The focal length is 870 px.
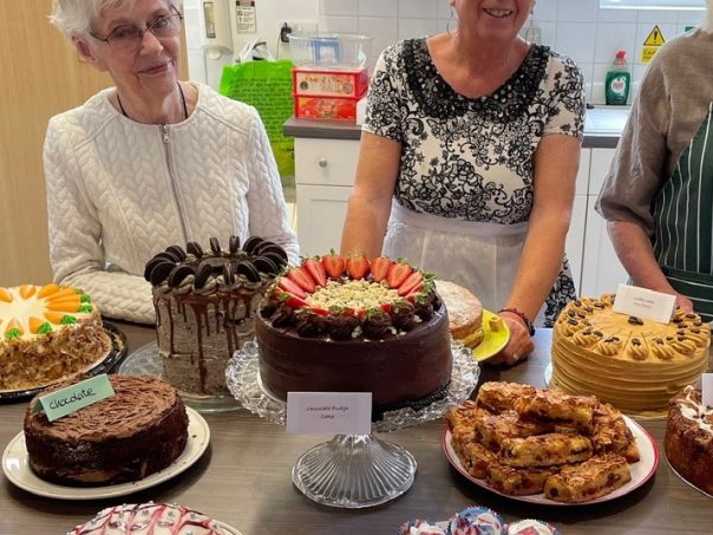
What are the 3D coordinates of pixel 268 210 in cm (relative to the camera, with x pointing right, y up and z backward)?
(-22, 15, -230)

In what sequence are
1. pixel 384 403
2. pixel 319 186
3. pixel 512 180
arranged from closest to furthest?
pixel 384 403, pixel 512 180, pixel 319 186

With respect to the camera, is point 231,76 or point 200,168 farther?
point 231,76

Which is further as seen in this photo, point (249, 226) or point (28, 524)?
point (249, 226)

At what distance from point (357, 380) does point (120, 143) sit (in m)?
1.21

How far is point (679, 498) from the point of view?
1261mm

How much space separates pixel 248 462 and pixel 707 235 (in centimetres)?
120

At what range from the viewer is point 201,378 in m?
1.58

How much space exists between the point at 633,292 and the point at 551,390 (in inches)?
13.3

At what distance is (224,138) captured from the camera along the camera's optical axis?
2.22 metres

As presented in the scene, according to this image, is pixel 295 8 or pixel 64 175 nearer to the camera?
pixel 64 175

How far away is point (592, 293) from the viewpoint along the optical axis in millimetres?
3594

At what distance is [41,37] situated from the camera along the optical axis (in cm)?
401

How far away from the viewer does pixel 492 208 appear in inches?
83.8

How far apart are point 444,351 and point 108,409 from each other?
53 cm

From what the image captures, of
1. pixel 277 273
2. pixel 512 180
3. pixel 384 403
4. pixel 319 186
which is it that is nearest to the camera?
pixel 384 403

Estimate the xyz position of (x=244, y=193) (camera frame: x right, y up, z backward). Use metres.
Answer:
(-0.28, 0.19, -2.26)

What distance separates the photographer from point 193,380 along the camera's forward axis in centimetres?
158

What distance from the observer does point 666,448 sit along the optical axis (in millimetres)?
1350

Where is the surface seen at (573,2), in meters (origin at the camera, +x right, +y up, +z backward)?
(0.98, 1.19, -3.90)

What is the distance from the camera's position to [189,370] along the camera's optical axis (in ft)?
5.17

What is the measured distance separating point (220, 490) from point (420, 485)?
30 centimetres

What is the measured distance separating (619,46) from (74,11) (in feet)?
8.81
